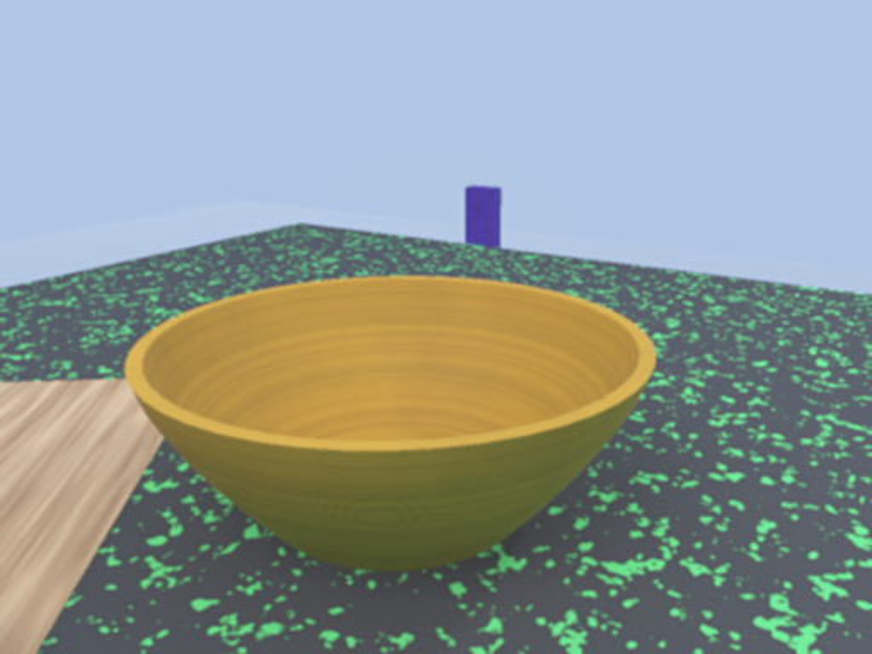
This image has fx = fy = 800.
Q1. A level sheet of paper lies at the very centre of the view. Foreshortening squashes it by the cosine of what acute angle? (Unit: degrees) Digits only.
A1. 72

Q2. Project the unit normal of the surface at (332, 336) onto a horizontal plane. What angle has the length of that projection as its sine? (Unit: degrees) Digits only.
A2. 59

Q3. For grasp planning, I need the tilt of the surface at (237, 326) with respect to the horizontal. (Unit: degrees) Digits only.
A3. 66

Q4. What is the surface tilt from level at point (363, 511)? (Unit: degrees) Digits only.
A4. 58

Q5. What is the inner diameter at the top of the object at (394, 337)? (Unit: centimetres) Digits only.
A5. 16.5

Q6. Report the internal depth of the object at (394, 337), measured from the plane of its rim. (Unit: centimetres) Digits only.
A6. 5.6

